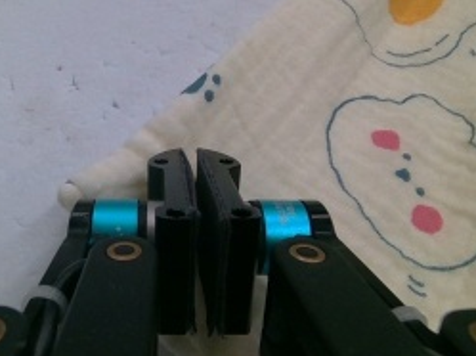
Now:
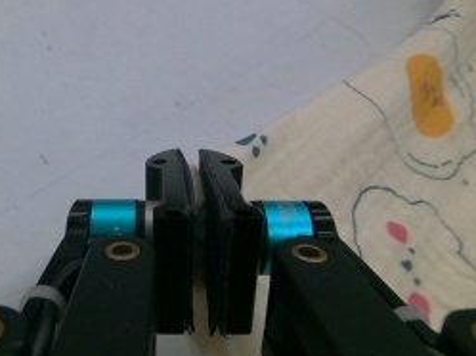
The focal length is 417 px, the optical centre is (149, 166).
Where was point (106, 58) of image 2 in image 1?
out of view
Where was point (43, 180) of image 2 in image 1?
out of view
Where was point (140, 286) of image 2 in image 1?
on the gripper
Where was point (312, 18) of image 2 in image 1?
out of view
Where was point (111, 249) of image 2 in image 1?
on the gripper
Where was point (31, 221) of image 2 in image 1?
out of view
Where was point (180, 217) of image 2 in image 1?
on the gripper
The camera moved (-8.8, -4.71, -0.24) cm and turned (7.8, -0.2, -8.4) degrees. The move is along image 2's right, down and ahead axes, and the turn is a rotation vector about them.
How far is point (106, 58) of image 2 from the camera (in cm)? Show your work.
Match in image 1: out of view, so can't triangulate
Estimated depth ≈ 20.7 cm
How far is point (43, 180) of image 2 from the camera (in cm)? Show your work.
Match in image 1: out of view, so can't triangulate
Estimated depth ≈ 15.8 cm
